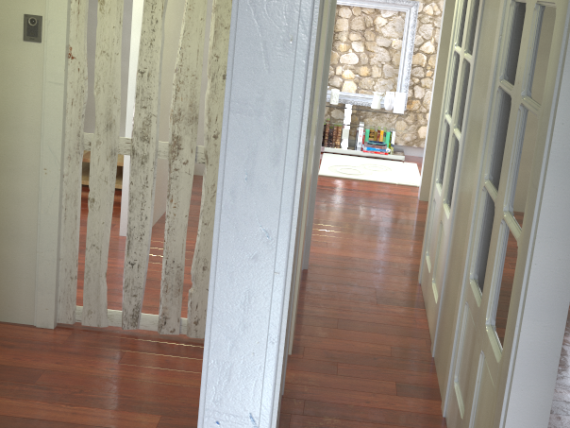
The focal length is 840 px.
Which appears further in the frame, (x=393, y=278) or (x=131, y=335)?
(x=393, y=278)

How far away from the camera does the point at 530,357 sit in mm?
2647

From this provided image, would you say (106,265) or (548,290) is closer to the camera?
(548,290)

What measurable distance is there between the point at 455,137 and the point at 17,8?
2.47m

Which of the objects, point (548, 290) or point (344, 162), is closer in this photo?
point (548, 290)

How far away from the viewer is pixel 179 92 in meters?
4.21

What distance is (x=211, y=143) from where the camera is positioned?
4.27 metres

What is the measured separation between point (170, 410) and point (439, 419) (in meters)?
1.25

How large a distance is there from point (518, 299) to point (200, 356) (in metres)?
2.16

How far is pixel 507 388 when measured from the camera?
272cm

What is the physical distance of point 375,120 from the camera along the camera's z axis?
9.73 metres

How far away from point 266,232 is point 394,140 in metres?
8.58

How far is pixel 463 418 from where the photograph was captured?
11.5 feet

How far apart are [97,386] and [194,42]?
1.70 m

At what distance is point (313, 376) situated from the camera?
14.1 feet

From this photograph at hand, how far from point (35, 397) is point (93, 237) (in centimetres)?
91

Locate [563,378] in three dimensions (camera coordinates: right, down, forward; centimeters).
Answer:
(151, 89, 451)

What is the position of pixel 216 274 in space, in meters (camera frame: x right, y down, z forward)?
(-0.11, 0.10, 1.38)

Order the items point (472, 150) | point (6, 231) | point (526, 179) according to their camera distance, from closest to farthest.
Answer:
point (472, 150)
point (6, 231)
point (526, 179)

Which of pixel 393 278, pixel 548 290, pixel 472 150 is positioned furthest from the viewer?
pixel 393 278

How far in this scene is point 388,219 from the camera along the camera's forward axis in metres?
7.14

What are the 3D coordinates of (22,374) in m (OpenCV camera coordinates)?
(-1.23, 0.75, 4.09)

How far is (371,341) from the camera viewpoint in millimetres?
4758
